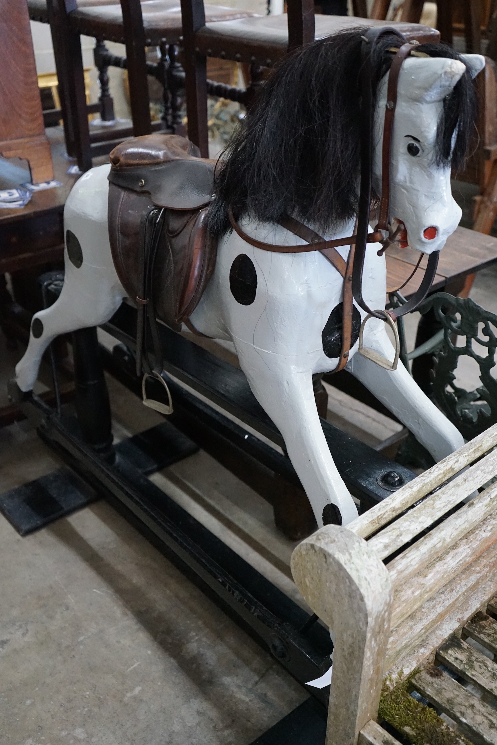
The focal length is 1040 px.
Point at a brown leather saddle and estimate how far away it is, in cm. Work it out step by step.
Location: (159, 235)
Edge pixels: (159, 134), (164, 411)
Size in pixels = √((164 − 159)² + (411 − 134)²) = 277 px
Real size ≈ 50.7 cm
Depth = focal length × real size / size in pixels = 1040 × 50.7 / 277 = 190.4 cm
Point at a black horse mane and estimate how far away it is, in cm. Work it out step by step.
Location: (318, 136)
Edge pixels: (208, 214), (459, 55)
Size in pixels = √((459 − 208)² + (214 − 55)²) = 297 px
Real size ≈ 44.6 cm
Depth = focal length × real size / size in pixels = 1040 × 44.6 / 297 = 156.2 cm
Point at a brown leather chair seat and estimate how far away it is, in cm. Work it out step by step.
Location: (276, 34)
Edge pixels: (195, 41), (434, 30)
Size in pixels = √((434 − 195)² + (41 − 30)²) = 239 px
Real size ≈ 53.8 cm
Depth = focal length × real size / size in pixels = 1040 × 53.8 / 239 = 234.1 cm
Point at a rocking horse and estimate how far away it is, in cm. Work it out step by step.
Location: (284, 237)
Edge pixels: (23, 389), (481, 58)
Size in pixels = √((481 − 23)² + (389 − 58)²) = 565 px
Real size ≈ 92.2 cm
Depth = focal length × real size / size in pixels = 1040 × 92.2 / 565 = 169.7 cm
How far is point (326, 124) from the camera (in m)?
1.52
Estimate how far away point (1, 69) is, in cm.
242.0
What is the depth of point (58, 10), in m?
2.71
